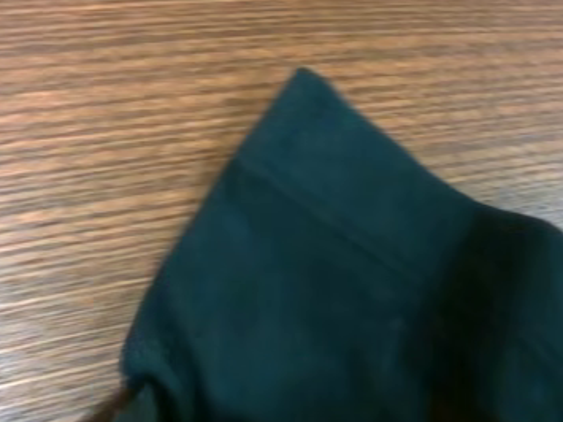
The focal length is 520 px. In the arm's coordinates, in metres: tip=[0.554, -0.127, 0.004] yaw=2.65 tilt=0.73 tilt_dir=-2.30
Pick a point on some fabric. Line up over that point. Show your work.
Fabric: at (386, 352)
Spot straight below the gripper: (283, 397)
Gap right in the picture ≈ 0.022 m
Gap up in the picture ≈ 0.008 m
Picture right, in the arm's axes = (cos(yaw), sin(yaw)) = (cos(2.65), sin(2.65)) = (-0.882, 0.472)
Picture up, in the arm's axes = (-sin(yaw), cos(yaw)) = (-0.472, -0.882)
Move = gap right * picture right + gap up * picture up = 0.022 * (-0.882, 0.472) + 0.008 * (-0.472, -0.882) = (-0.023, 0.003) m
New position = tip + move = (0.554, -0.127) + (-0.023, 0.003) = (0.531, -0.124) m
Distance to move = sqrt((-0.023)^2 + 0.003^2) = 0.023 m
Lined up before moving (within 0.02 m)? 0.023 >= 0.02, so no
